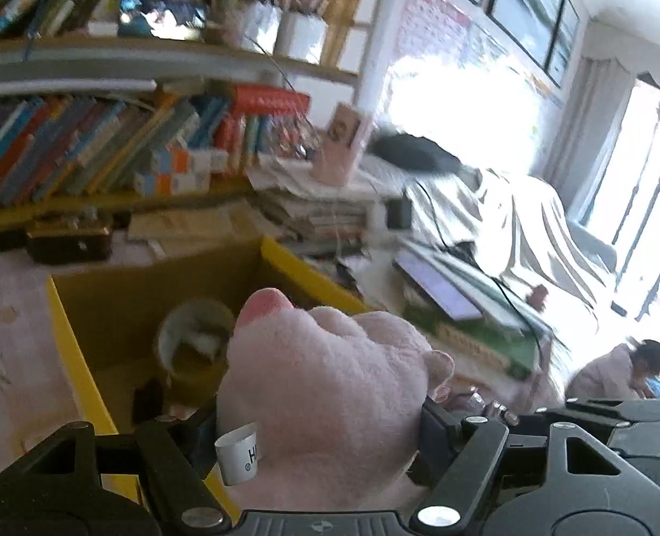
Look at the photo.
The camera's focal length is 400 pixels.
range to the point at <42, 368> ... 32 cm
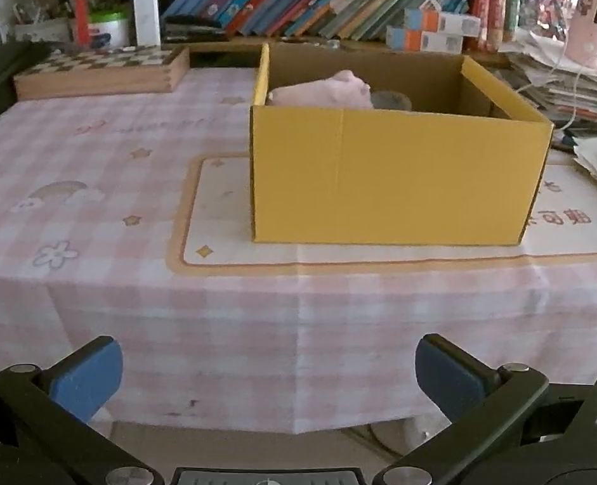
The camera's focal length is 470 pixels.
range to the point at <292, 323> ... 35 cm
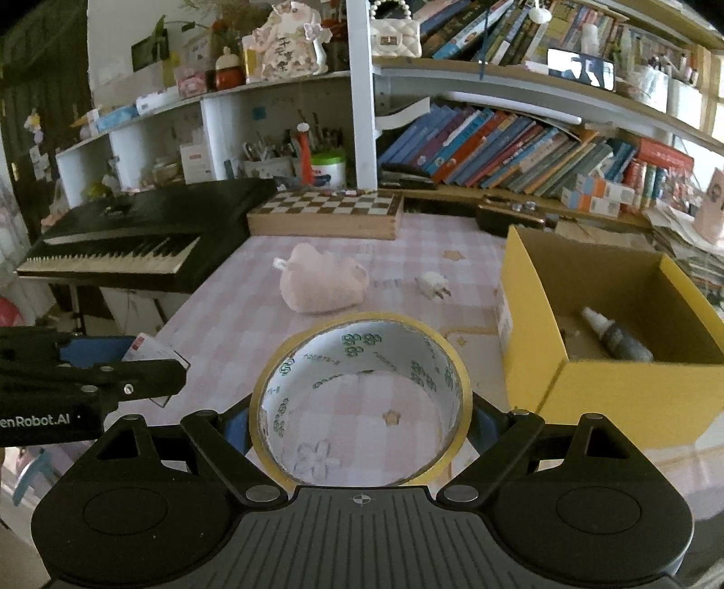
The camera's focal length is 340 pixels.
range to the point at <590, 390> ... 19 cm
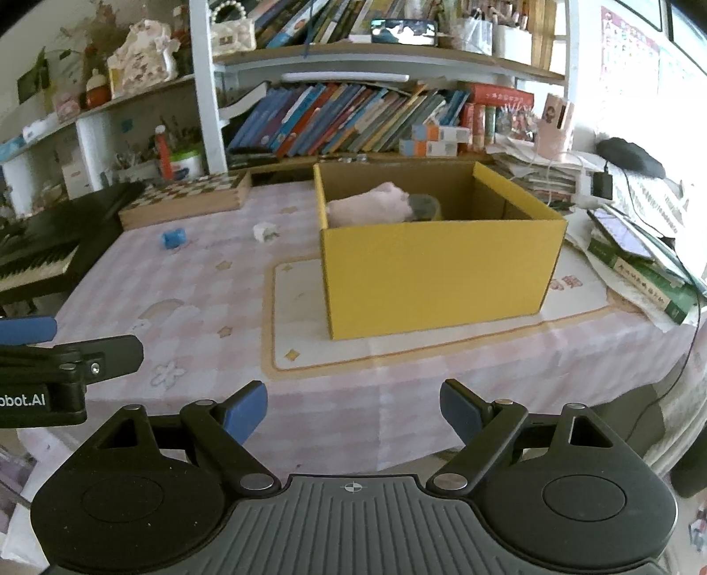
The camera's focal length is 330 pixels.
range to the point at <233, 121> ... 70 cm
